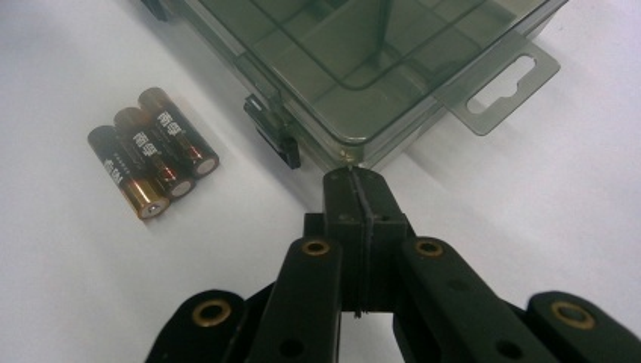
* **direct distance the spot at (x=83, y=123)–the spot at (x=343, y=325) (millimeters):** 163
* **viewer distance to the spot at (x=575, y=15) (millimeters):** 164
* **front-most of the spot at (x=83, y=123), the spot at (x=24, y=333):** spot at (x=24, y=333)
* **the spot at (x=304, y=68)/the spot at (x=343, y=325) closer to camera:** spot at (x=304, y=68)
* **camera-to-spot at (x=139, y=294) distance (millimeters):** 139
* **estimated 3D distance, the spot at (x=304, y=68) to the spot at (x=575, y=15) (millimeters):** 153
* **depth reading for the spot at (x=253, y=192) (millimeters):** 149
